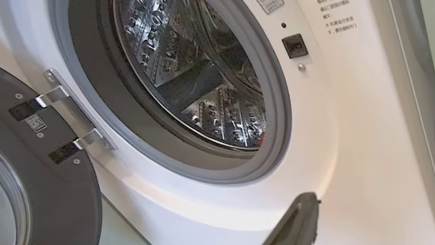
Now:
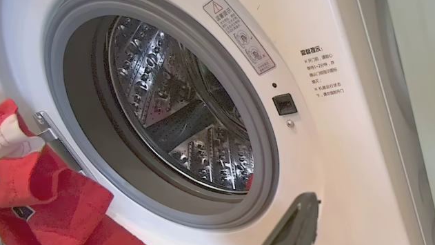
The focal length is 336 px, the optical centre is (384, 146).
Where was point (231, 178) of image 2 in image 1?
[243, 138]
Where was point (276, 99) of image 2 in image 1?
[286, 41]
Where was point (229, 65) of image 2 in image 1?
[237, 6]
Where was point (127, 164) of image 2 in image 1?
[139, 122]
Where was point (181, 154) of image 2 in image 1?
[193, 115]
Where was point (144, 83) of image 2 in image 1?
[152, 42]
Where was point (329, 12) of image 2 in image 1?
out of view
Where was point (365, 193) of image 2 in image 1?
[380, 138]
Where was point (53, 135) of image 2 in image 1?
[64, 93]
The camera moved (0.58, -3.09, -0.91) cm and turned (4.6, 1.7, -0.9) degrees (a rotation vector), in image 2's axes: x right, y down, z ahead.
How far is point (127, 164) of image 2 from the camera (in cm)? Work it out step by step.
Same point in image 1: (139, 122)
Lens distortion: too large to triangulate
Depth by eye ≈ 50.4 cm
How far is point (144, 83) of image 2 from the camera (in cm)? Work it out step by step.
Same point in image 1: (152, 42)
Lens distortion: too large to triangulate
Depth by eye ≈ 60.0 cm
